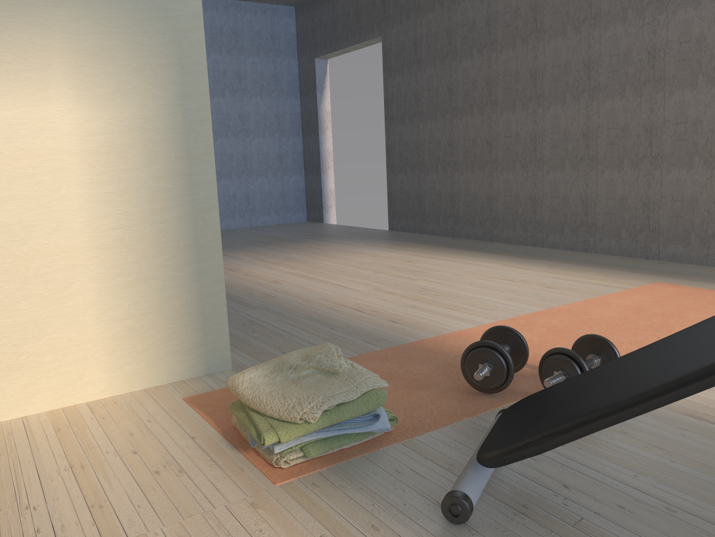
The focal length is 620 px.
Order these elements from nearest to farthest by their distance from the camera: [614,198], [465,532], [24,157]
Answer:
[465,532]
[24,157]
[614,198]

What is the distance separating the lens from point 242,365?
241 centimetres

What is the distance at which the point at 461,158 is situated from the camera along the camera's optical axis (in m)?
5.76

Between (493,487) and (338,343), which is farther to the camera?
(338,343)

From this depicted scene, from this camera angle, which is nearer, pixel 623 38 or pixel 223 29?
pixel 623 38

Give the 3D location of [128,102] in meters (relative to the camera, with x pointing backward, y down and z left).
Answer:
(-2.06, -0.55, 0.76)

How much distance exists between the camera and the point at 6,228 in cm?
191

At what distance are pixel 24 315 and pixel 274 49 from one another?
6.62m

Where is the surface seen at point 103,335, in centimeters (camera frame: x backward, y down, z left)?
(-210, 23, 86)

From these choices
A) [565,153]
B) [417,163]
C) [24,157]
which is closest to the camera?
[24,157]

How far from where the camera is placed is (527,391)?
6.58 ft

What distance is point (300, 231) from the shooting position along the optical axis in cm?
721

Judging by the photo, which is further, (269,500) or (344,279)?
(344,279)

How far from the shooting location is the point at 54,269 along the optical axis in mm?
1995

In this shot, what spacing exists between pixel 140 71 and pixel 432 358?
1.46 meters

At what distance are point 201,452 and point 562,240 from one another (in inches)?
153

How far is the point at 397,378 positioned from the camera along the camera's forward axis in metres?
2.18

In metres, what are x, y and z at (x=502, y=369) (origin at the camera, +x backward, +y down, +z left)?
(-1.93, 0.32, -0.45)

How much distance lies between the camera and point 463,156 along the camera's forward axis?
18.8 feet

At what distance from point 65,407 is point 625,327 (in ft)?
7.32

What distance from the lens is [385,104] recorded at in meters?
6.62

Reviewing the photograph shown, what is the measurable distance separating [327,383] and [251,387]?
21cm

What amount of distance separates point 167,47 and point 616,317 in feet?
7.25
